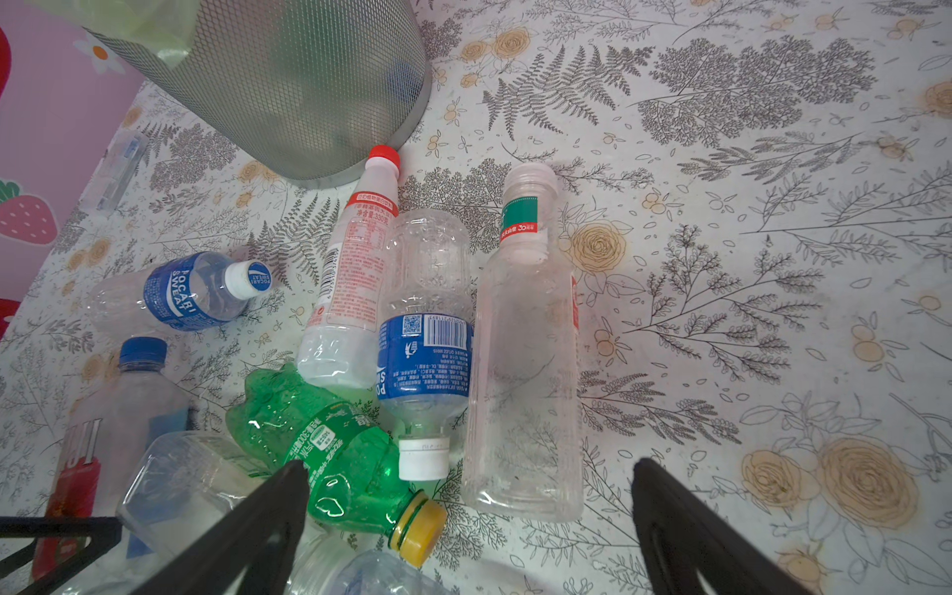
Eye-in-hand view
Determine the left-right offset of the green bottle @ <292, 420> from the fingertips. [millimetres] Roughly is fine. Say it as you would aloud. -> one hundred ten millimetres left
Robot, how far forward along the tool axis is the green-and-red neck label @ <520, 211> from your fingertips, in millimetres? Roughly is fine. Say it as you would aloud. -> one hundred sixty-two millimetres
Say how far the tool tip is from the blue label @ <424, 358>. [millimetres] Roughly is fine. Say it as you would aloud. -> one hundred six millimetres
